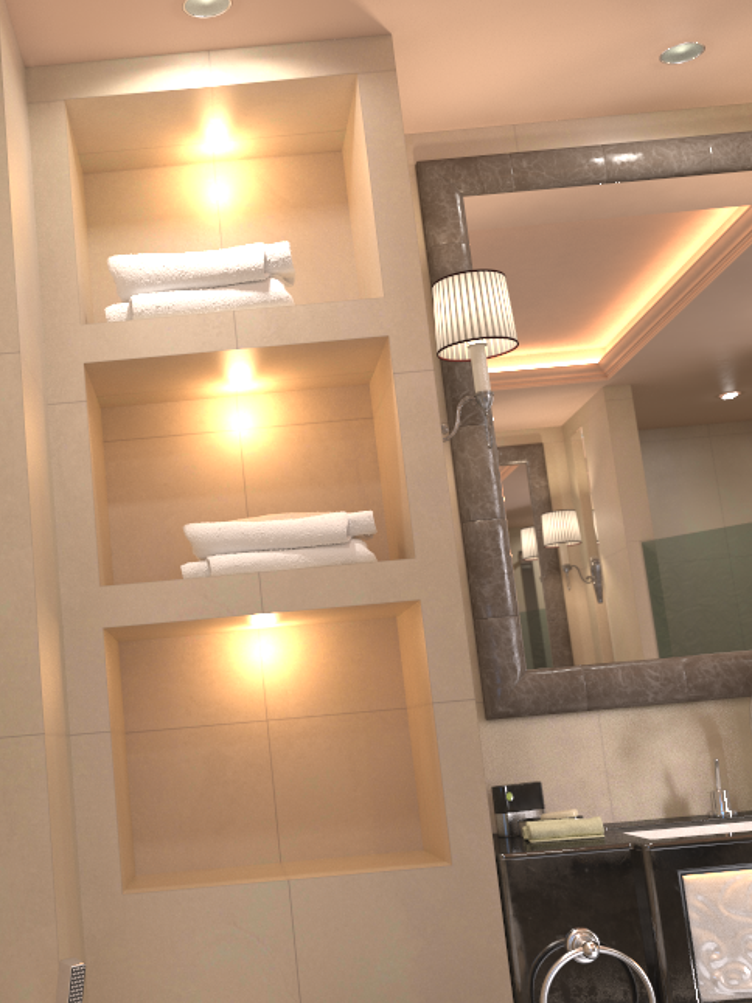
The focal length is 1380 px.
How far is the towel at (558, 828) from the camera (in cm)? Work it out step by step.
Edges: (521, 832), (604, 826)
Physical span: about 16.4 cm
Apparent span = sqrt((604 - 521)^2 + (832 - 826)^2) = 83 px
Distance = focal length * physical span / apparent span = 1380 * 16.4 / 83 = 272.7 cm
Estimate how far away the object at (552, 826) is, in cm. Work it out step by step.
Edges: (521, 829), (591, 825)
Physical span: about 14.4 cm
Apparent span = sqrt((591 - 521)^2 + (829 - 825)^2) = 70 px
Distance = focal length * physical span / apparent span = 1380 * 14.4 / 70 = 283.9 cm
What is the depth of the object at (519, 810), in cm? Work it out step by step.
Edges: (517, 783), (518, 837)
Physical span: about 11.5 cm
Apparent span = sqrt((518 - 517)^2 + (837 - 783)^2) = 54 px
Distance = focal length * physical span / apparent span = 1380 * 11.5 / 54 = 293.9 cm
